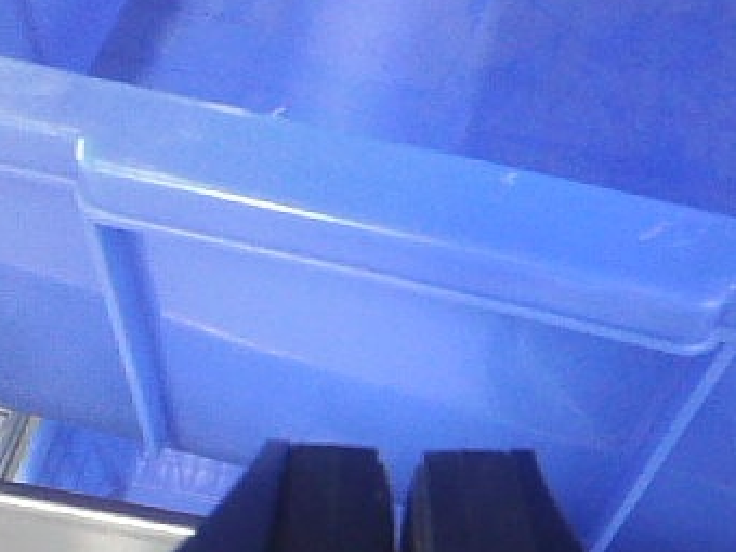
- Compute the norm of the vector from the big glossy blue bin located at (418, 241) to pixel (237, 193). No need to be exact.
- 0.03 metres
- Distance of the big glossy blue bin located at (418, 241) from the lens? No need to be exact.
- 0.19 metres
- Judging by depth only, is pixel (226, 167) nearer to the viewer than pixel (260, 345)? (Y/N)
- Y
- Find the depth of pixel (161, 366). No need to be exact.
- 0.29 metres
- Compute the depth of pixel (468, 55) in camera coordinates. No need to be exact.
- 0.46 metres
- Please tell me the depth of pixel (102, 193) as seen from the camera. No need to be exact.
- 0.20 metres
